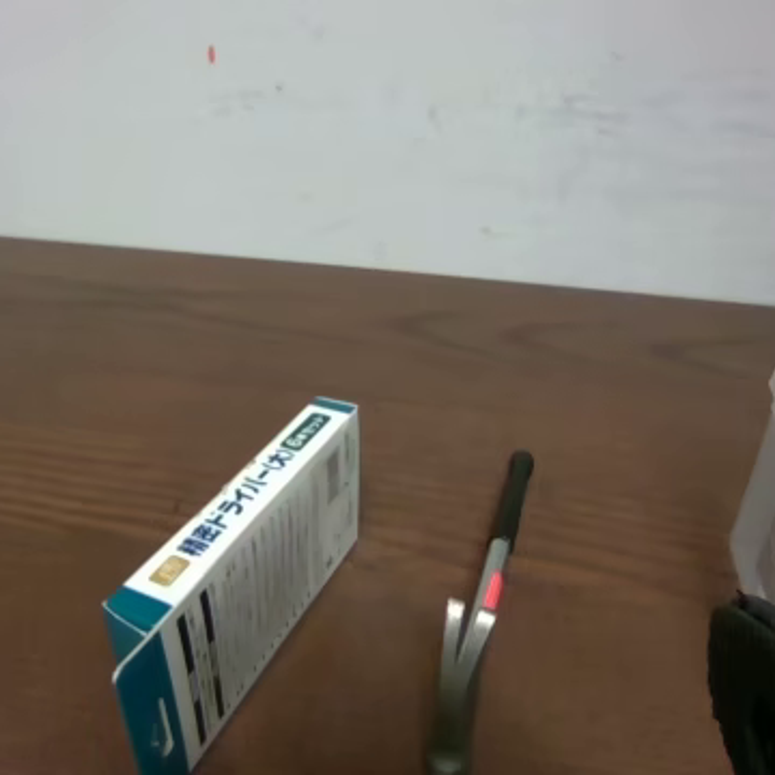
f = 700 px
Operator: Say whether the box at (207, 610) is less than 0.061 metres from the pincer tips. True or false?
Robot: False
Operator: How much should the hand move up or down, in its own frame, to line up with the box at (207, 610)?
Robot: Down 0.092 metres
